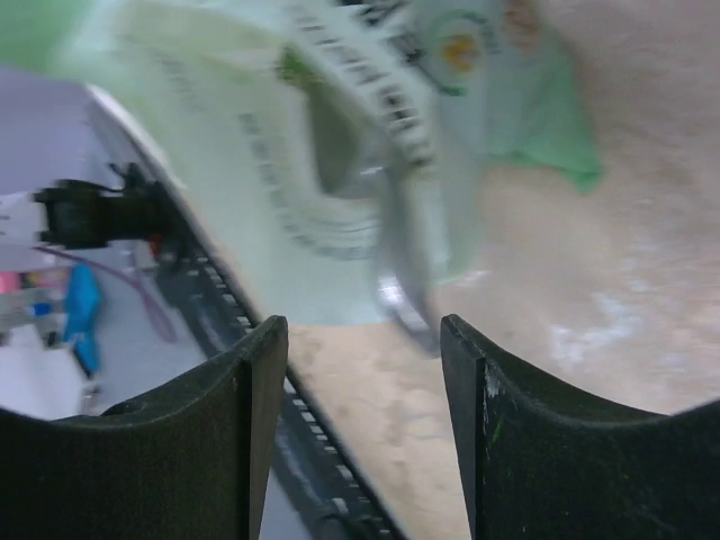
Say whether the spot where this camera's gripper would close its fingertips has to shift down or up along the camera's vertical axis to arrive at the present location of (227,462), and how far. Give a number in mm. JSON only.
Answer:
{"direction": "down", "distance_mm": 21}

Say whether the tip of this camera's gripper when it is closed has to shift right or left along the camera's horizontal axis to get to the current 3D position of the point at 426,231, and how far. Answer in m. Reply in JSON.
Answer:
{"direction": "right", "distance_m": 0.024}

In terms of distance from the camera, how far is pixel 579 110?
267 millimetres

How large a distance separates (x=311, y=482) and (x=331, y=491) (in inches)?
1.19

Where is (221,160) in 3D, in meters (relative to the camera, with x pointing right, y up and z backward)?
(-0.059, 0.047, -0.179)

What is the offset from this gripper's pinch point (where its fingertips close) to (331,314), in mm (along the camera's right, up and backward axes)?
(-14, 0, -34)

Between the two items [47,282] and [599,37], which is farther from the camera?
[47,282]

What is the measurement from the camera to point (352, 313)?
0.603 feet

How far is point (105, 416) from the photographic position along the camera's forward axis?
0.226 feet

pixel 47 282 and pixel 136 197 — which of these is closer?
pixel 136 197

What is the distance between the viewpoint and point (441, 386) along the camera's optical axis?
14.61 inches

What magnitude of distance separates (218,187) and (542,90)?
192 millimetres

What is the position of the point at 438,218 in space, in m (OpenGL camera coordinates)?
(0.027, 0.022, -0.167)

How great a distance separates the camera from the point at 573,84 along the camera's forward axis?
261 mm

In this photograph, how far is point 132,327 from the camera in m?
0.762

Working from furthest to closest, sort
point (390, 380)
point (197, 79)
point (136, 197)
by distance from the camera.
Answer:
point (136, 197), point (390, 380), point (197, 79)

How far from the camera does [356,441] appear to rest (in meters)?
0.446

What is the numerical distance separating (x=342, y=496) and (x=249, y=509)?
404mm

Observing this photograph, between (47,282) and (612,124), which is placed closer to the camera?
(612,124)

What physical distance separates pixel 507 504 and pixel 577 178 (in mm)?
253

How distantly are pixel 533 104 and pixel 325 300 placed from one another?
17.3 centimetres

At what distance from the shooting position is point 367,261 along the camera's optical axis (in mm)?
181

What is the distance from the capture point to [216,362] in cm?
10.2

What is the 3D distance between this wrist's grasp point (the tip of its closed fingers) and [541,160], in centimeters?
19.1

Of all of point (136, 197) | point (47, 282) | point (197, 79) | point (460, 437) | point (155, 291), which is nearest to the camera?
point (460, 437)

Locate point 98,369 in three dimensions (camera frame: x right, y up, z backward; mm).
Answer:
(-554, -192, -900)

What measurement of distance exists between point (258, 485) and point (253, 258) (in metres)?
0.097
